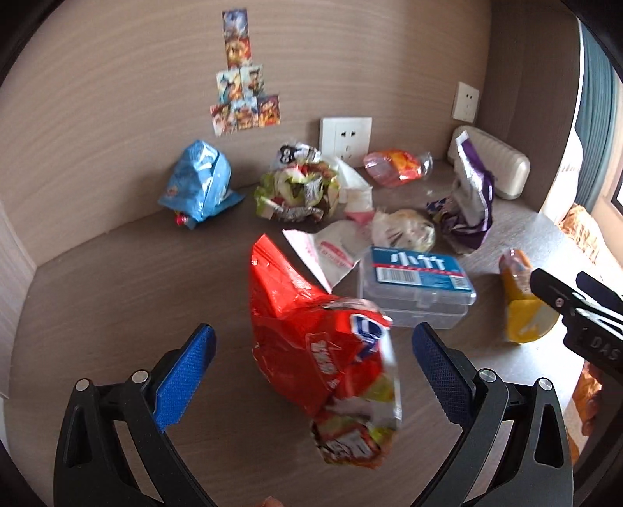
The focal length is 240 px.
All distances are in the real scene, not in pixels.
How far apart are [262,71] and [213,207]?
174 mm

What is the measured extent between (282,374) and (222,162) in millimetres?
221

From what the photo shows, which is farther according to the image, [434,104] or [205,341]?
[434,104]

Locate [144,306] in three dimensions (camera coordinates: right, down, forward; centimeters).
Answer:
(-14.8, 4.0, 17.2)

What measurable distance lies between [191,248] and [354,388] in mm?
209

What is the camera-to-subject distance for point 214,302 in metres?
0.181

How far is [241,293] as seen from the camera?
0.189m

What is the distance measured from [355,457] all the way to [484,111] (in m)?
0.636

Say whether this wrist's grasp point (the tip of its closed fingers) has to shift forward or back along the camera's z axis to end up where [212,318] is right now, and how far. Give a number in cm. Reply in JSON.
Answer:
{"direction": "forward", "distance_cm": 4.1}

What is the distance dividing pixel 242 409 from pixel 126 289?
16.4cm

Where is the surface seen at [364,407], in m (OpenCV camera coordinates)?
(0.020, 0.056, 0.078)

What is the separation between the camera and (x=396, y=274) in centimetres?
15.6

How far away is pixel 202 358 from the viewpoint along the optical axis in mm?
94

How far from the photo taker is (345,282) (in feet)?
0.657

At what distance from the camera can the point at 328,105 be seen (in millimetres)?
278

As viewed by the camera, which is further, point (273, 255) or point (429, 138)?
point (429, 138)

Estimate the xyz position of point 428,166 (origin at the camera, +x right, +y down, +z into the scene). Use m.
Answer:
(0.179, -0.146, 0.319)

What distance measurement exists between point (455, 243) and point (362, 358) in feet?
0.708

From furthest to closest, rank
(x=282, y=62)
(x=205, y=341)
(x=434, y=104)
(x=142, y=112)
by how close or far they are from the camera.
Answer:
(x=434, y=104) → (x=282, y=62) → (x=142, y=112) → (x=205, y=341)

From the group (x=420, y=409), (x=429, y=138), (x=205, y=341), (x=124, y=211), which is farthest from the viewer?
(x=429, y=138)

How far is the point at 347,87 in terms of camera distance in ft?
0.866

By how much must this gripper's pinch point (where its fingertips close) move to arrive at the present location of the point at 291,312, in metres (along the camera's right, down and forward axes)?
(-0.009, -0.011, -0.023)

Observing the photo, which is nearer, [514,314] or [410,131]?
[514,314]

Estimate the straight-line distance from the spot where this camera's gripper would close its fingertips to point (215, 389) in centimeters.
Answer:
8.0

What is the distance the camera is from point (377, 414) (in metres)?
0.075

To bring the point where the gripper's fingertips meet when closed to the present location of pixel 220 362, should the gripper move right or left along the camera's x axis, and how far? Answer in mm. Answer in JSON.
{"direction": "left", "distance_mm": 63}

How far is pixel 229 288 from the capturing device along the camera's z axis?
192 millimetres
